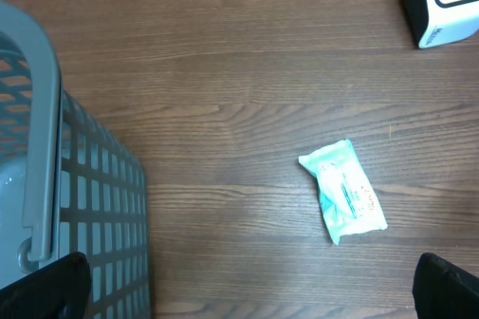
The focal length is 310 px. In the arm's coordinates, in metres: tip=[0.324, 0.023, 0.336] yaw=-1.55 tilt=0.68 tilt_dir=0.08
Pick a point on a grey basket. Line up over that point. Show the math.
Grey basket: pixel (37, 132)
Going straight down, the gripper lands at: (256, 239)
Offset right in the picture ≈ -0.124 m
Offset up in the picture ≈ 0.066 m
Picture right, in the arm's axes = (cos(yaw), sin(yaw)) = (cos(-1.55), sin(-1.55)) = (0.021, -1.000)
Picture up, in the arm's axes = (-sin(yaw), cos(yaw)) = (1.000, 0.021)
Move = offset right · picture right + offset up · picture up = -0.124 · (0.021, -1.000) + 0.066 · (1.000, 0.021) = (0.063, 0.125) m
New position = tip + move = (0.324, 0.023) + (0.063, 0.125) = (0.387, 0.148) m
Distance to move = √(0.063² + 0.125²) = 0.140 m
Lined up before the move (within 0.02 m)? 0.140 ≥ 0.02, so no
